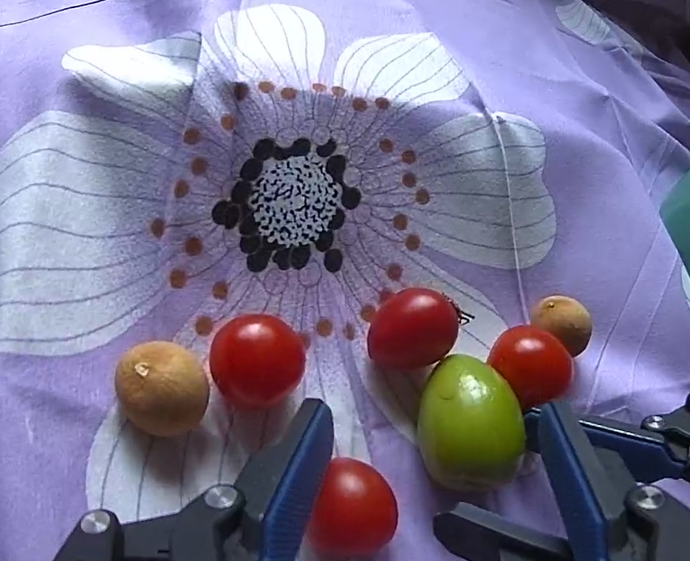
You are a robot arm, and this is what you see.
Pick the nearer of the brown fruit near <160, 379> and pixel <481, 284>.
the brown fruit near <160, 379>
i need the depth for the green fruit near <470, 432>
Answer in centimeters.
about 11.9cm
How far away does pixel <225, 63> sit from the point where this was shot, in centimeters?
about 15.2cm
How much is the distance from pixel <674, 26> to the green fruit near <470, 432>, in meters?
about 0.665m
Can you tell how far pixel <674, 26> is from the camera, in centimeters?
about 44.1cm
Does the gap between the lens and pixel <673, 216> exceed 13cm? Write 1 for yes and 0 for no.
1
